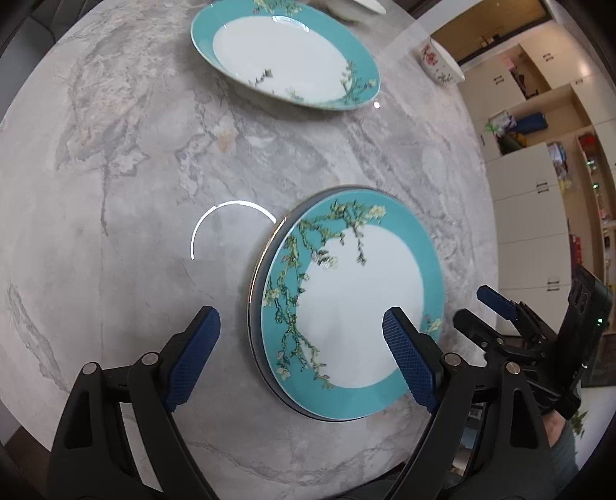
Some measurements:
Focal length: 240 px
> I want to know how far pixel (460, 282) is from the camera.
The depth is 0.306 m.
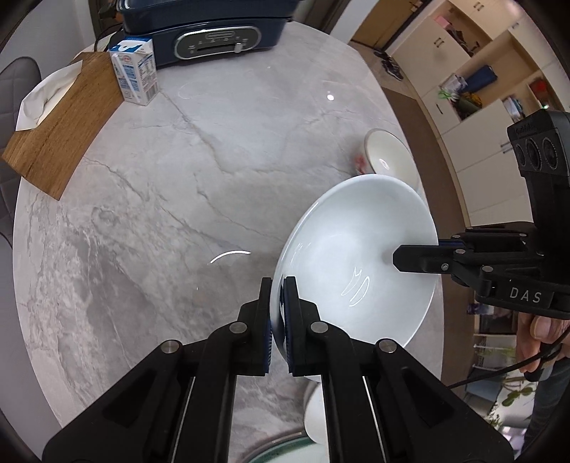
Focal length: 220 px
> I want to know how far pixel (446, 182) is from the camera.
The depth is 1.850 m.
